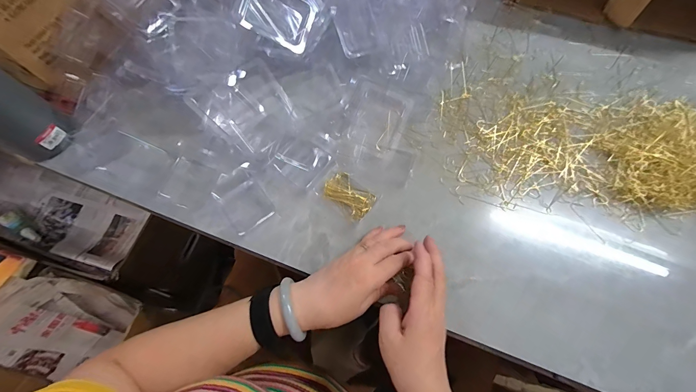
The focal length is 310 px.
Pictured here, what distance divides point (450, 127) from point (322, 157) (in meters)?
0.20

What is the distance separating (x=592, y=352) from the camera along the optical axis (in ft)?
1.15

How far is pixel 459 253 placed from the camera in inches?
15.31

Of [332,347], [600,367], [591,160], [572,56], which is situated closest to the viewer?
[600,367]

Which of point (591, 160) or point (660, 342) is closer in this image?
point (660, 342)

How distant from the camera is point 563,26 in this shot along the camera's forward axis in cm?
53.6

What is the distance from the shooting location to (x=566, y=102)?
1.545ft

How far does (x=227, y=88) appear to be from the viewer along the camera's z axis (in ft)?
1.45

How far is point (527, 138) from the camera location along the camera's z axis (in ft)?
1.46

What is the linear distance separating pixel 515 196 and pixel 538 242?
2.54 inches

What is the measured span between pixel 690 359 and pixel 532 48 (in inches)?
18.48

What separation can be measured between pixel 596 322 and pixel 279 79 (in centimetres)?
51.3

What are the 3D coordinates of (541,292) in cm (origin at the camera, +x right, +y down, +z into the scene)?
(23.6, 11.8, 37.8)

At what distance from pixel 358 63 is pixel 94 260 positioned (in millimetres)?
785

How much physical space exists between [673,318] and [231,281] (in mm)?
634

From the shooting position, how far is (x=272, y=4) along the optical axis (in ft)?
1.38

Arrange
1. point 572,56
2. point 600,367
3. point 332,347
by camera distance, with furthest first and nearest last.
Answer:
point 332,347
point 572,56
point 600,367

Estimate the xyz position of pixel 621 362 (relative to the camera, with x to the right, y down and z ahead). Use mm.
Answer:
(305, 185, 345)

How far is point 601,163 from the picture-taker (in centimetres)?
42.8

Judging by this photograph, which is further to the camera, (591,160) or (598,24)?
(598,24)

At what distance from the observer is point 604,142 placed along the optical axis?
0.44 metres

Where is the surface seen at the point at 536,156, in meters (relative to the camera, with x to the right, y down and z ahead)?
(0.264, -0.055, 0.434)

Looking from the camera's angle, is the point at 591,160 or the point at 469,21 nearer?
the point at 591,160
